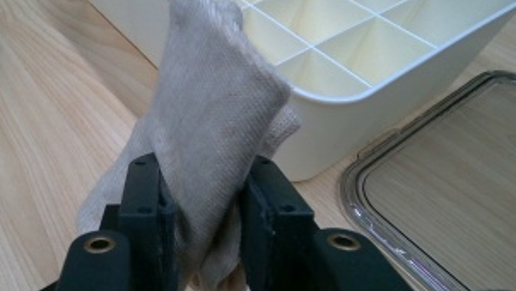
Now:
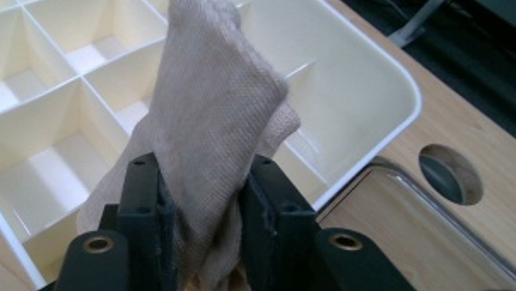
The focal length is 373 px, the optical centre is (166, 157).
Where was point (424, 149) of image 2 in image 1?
out of view
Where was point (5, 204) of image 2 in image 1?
hidden
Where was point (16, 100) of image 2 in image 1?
hidden
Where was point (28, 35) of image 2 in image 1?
out of view
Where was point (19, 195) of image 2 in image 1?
hidden
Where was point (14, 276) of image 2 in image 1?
hidden
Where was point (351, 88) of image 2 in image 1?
[468, 0]
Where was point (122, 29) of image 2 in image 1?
out of view
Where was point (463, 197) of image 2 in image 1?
out of view
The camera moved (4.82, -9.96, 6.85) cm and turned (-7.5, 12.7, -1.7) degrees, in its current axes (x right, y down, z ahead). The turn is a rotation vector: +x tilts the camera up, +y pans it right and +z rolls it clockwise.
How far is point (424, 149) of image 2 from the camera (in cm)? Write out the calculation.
Match in image 1: out of view, so can't triangulate
Estimated depth ~ 28.7 cm
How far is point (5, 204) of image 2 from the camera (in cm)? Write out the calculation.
Match in image 1: hidden, so can't triangulate
Estimated depth ~ 19.2 cm
